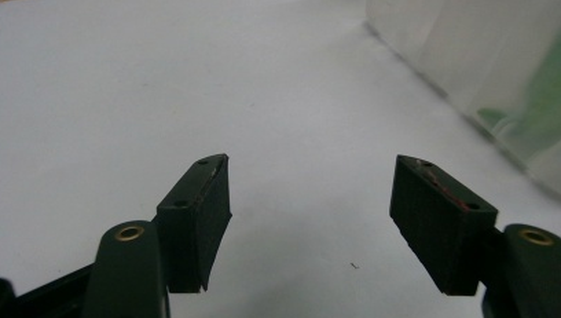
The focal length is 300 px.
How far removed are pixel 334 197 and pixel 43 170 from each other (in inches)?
6.80

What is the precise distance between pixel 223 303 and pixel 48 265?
89mm

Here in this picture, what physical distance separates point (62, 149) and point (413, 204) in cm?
20.1

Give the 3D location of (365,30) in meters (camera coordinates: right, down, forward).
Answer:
(0.074, -0.112, 0.261)

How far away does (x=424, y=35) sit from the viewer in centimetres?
20.3

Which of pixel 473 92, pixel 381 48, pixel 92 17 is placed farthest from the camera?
pixel 92 17

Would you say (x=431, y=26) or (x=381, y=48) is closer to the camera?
(x=431, y=26)

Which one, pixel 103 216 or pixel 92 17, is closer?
pixel 103 216

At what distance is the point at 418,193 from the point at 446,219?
0.014 metres

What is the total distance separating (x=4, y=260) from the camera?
0.147 m

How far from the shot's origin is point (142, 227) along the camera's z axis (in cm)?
6.7

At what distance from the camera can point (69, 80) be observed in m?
0.221

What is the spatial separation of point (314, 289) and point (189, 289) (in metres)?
0.083

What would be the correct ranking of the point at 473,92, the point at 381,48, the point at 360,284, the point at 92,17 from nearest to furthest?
1. the point at 360,284
2. the point at 473,92
3. the point at 381,48
4. the point at 92,17

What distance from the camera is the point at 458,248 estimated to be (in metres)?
0.072

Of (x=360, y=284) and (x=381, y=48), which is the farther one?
(x=381, y=48)

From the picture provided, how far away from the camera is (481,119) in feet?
0.618

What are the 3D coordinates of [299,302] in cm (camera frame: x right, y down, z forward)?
(0.9, 6.6, 13.7)

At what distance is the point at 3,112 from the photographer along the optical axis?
202 mm

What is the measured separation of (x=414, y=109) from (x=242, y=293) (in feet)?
0.536

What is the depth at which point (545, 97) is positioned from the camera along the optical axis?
14.8cm

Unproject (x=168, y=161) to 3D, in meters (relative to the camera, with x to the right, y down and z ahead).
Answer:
(-0.068, 0.002, 0.181)

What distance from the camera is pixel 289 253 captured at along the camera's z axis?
149mm
